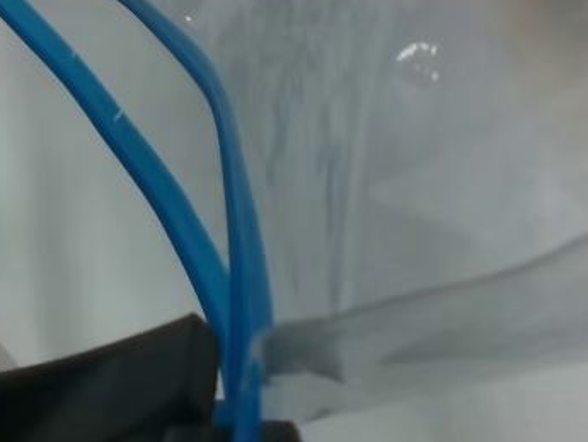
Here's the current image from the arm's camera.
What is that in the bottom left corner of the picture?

A black piece, probably a gripper finger

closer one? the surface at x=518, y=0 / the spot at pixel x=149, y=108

surface at x=518, y=0

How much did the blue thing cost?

The photo can't tell me that

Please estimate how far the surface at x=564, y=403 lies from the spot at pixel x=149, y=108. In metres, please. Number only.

0.22

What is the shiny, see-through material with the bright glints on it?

It looks like clear plastic

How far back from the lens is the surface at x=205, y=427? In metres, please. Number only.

0.11

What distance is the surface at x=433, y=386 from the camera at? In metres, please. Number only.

0.31

